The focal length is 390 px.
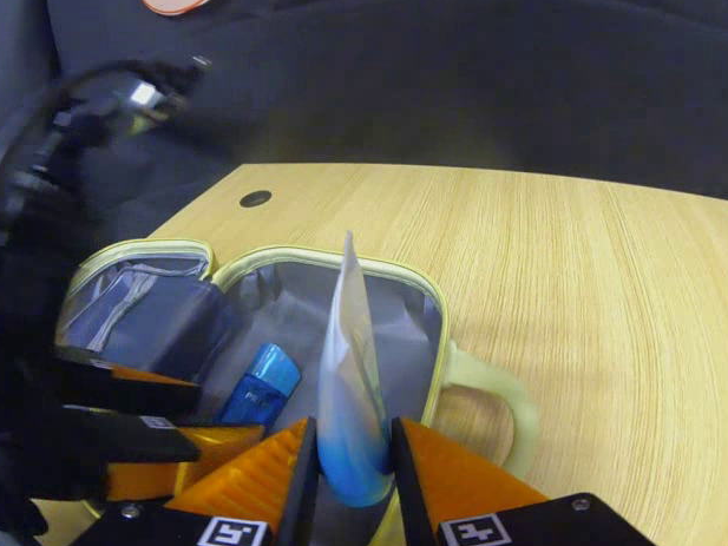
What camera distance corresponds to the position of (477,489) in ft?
0.29

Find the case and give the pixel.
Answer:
(297, 267)

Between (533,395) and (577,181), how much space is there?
0.40 metres

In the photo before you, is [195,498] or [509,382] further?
[509,382]

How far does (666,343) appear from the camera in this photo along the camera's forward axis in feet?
0.84

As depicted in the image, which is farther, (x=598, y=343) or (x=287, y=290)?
(x=287, y=290)

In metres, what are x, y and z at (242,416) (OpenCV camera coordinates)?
(-0.087, 0.119, 0.249)

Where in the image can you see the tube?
[351,379]

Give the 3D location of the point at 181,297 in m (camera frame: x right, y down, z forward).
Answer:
(-0.156, 0.025, 0.299)

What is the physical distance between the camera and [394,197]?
52.7 centimetres

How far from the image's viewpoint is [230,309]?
0.32m

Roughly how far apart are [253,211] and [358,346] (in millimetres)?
494

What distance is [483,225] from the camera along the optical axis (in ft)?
1.45

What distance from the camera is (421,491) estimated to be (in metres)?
0.09

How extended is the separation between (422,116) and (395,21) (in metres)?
0.16

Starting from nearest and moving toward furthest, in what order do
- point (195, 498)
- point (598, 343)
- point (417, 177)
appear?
point (195, 498)
point (598, 343)
point (417, 177)

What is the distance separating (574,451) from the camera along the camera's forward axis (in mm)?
212

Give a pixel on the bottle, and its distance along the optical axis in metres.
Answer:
(262,388), 0.262 metres

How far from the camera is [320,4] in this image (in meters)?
0.38

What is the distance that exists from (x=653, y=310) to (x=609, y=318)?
0.179 ft
